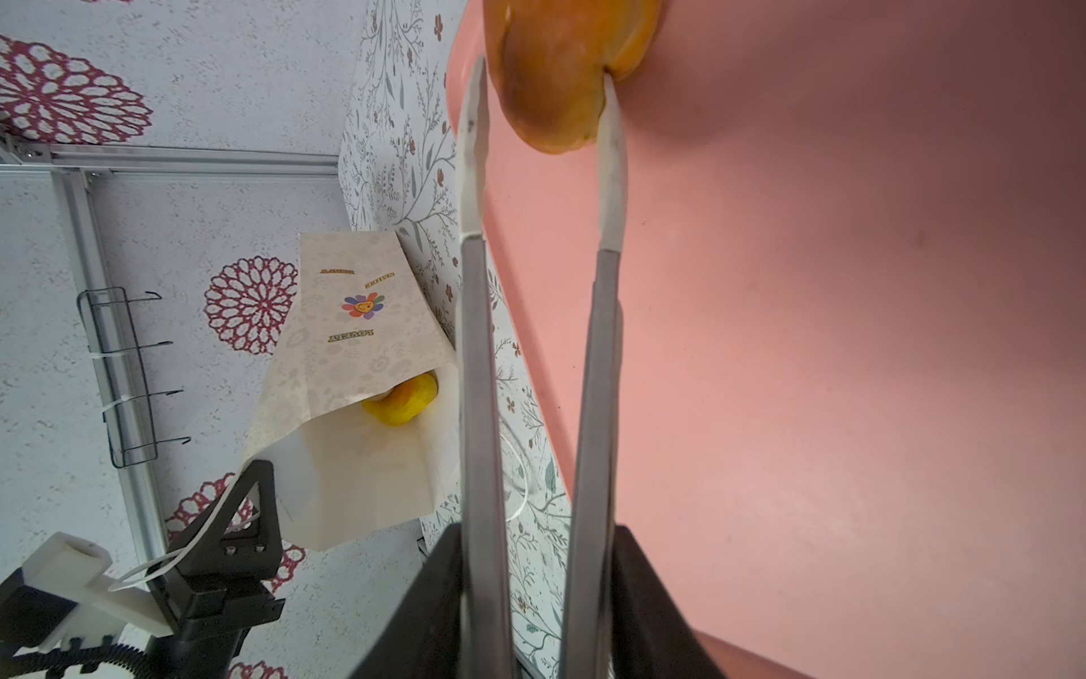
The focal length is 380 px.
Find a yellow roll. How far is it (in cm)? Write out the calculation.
Position in the image: (405, 399)
Edges: (374, 417), (438, 387)
Apparent span = √((438 − 374)² + (417 − 387)²) = 71 px
Real span ≈ 8.6 cm
Depth = focal length × real span ÷ apparent span = 380 × 8.6 ÷ 71 = 46.0 cm
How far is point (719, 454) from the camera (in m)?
0.17
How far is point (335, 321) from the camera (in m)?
0.35
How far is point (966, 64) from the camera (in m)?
0.09
